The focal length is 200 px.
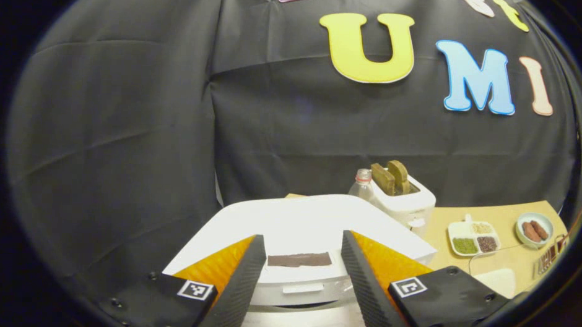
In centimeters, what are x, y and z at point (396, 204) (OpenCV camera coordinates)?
(22.2, 10.3, 36.9)

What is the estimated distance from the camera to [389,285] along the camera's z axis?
68 mm

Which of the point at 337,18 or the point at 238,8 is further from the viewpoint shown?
the point at 238,8

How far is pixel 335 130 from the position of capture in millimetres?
698

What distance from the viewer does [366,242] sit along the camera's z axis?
0.13 meters

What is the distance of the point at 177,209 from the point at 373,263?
0.82 metres

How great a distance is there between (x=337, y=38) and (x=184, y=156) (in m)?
0.81

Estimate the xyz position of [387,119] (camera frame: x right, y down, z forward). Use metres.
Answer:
(0.342, -0.173, 0.621)

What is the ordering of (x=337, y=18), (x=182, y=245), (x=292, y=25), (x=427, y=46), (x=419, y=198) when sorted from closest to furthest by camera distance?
(x=419, y=198) → (x=427, y=46) → (x=337, y=18) → (x=292, y=25) → (x=182, y=245)

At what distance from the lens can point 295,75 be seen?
0.69 metres

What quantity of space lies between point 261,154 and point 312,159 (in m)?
0.23

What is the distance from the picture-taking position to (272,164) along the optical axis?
83.5cm

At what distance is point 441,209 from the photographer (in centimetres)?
52.8

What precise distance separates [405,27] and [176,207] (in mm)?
1215

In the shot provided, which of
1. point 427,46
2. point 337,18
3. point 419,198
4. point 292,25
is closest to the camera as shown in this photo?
point 419,198

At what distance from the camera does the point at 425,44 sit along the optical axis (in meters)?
0.46

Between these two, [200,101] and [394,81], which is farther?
[200,101]

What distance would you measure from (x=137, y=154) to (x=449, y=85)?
1172 millimetres

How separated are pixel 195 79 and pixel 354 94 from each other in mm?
679

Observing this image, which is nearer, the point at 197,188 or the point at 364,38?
the point at 364,38

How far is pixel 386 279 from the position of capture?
7.7cm

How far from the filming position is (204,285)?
6.9 centimetres

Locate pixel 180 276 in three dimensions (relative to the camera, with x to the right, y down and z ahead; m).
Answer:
(-0.060, 0.069, 0.077)
